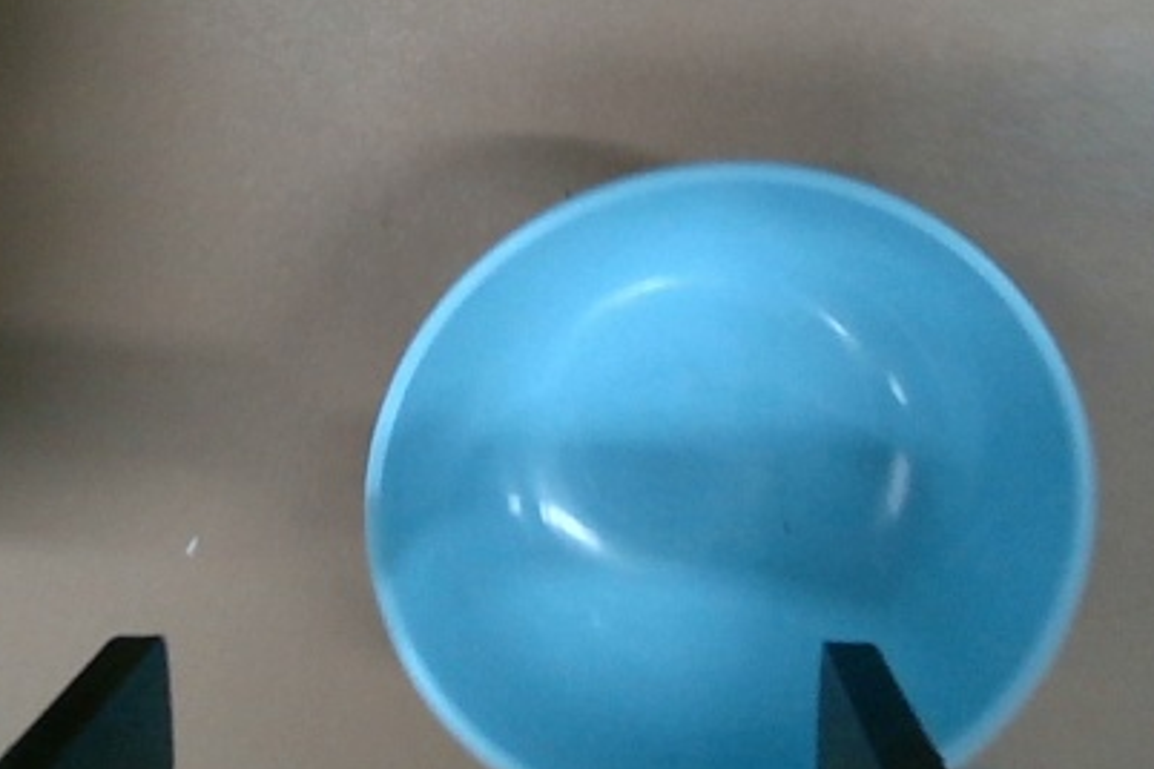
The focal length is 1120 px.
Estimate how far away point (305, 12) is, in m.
0.237
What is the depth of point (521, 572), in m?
0.238
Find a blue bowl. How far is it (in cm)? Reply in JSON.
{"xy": [736, 417], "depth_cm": 24.5}
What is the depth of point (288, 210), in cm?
24.6
